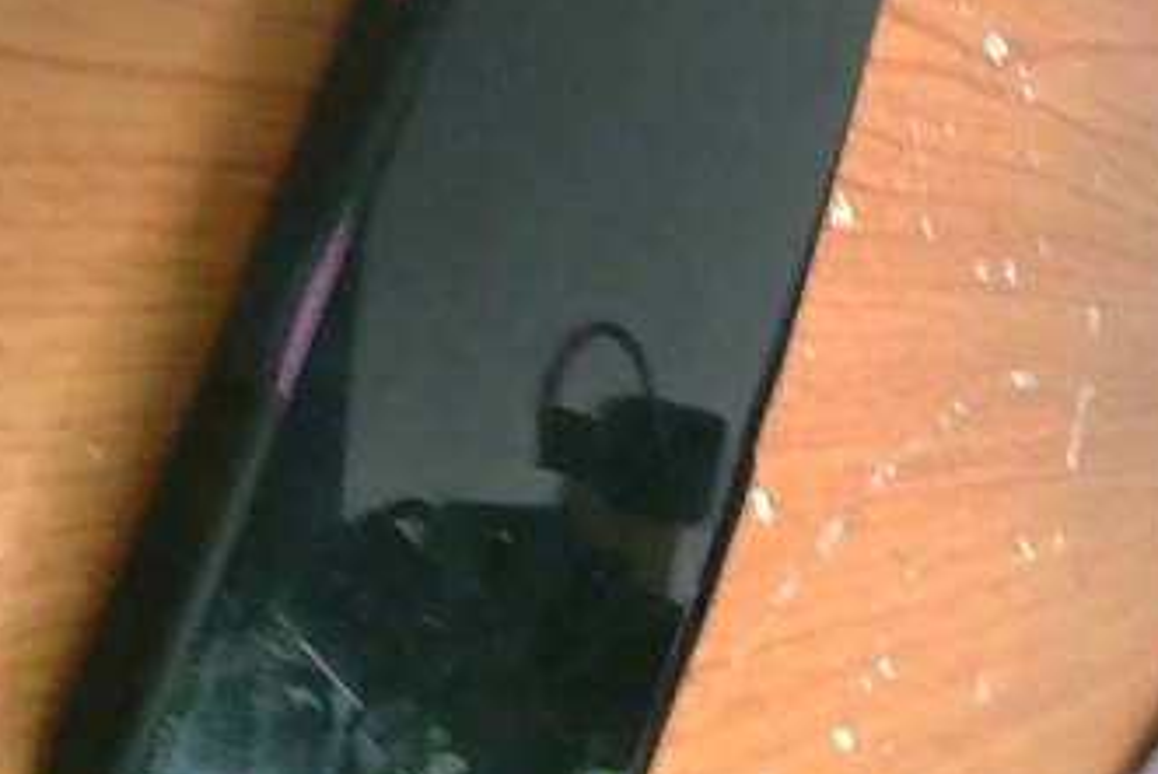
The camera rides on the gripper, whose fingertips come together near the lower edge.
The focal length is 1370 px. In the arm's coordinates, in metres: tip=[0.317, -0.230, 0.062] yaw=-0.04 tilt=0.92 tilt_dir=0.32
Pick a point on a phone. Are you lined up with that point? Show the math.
Phone: pixel (369, 702)
Where the gripper would land, going straight down: (244, 620)
Gap right in the image ≈ 0.014 m
Gap up in the image ≈ -0.012 m
Image right, in the arm's axes = (cos(yaw), sin(yaw)) = (cos(-0.04), sin(-0.04)) = (0.999, -0.040)
Image up, in the arm's axes = (-sin(yaw), cos(yaw)) = (0.040, 0.999)
Move = gap right × image right + gap up × image up = 0.014 × (0.999, -0.040) + (-0.012) × (0.040, 0.999) = (0.014, -0.013) m
Target = tip + move = (0.317, -0.230) + (0.014, -0.013) = (0.331, -0.243) m
Length of the move = √(0.014² + (-0.013)²) = 0.019 m
Lined up (within 0.02 m)? 0.019 < 0.02, so yes
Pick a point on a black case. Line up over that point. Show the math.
Black case: pixel (208, 481)
Where the gripper would land, going straight down: (244, 620)
Gap right in the image ≈ 0.000 m
Gap up in the image ≈ 0.012 m
Image right, in the arm's axes = (cos(yaw), sin(yaw)) = (cos(-0.04), sin(-0.04)) = (0.999, -0.040)
Image up, in the arm's axes = (-sin(yaw), cos(yaw)) = (0.040, 0.999)
Move = gap right × image right + gap up × image up = 0.000 × (0.999, -0.040) + 0.012 × (0.040, 0.999) = (0.000, 0.012) m
Target = tip + move = (0.317, -0.230) + (0.000, 0.012) = (0.317, -0.218) m
Length of the move = √(0.000² + 0.012²) = 0.012 m
Lined up already (within 0.02 m)? 0.012 < 0.02, so yes
